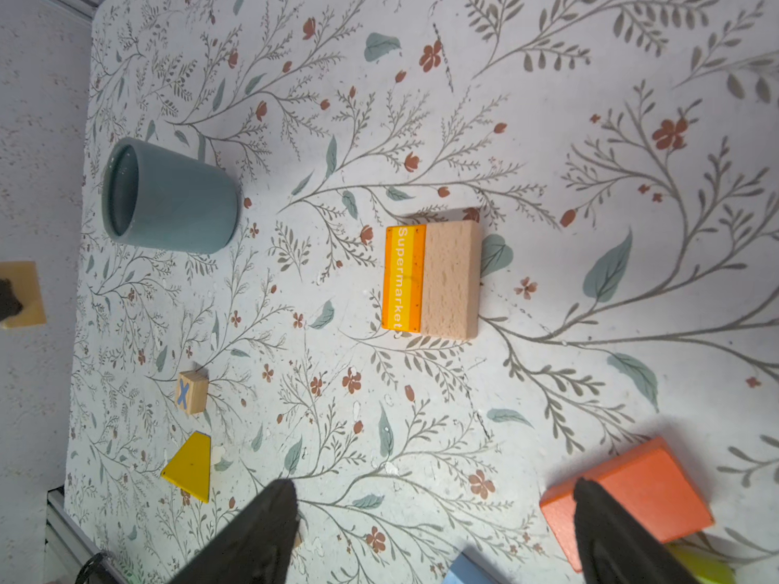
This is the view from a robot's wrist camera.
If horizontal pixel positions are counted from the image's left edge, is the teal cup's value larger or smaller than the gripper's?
smaller
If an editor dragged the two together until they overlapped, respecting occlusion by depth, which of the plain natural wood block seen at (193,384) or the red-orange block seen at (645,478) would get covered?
the plain natural wood block
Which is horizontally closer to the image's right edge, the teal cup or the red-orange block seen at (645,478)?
the red-orange block
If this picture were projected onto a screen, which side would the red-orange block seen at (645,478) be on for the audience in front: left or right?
right
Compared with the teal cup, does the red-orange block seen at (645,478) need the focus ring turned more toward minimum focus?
yes
